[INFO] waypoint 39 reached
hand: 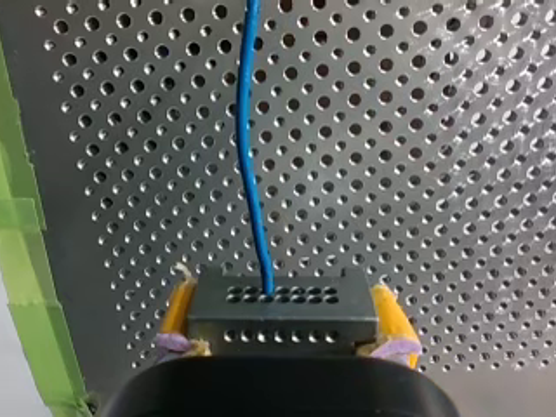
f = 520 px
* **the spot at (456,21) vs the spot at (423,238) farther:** the spot at (423,238)
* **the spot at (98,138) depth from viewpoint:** 36.1 centimetres
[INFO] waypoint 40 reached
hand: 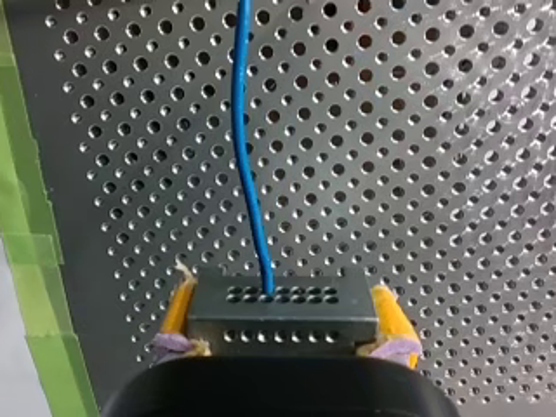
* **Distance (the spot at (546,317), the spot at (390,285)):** 12.4 centimetres
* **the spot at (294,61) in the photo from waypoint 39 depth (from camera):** 33.6 centimetres
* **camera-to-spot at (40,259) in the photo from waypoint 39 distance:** 40.4 centimetres
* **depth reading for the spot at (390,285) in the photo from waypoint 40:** 39.3 centimetres
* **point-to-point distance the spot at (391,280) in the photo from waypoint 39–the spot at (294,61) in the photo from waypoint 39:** 18.1 centimetres
